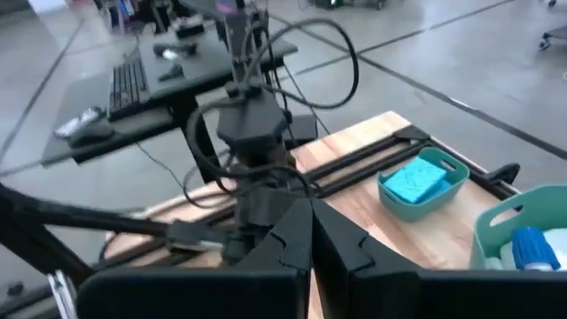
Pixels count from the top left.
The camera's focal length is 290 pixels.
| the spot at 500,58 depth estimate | 2.66 meters. |
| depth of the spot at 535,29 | 2.99 meters. |
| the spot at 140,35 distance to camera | 4.15 meters. |
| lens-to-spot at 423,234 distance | 0.51 meters. |
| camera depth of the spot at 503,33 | 3.05 meters. |
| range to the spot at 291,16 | 4.68 meters. |
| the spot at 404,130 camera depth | 0.70 meters. |
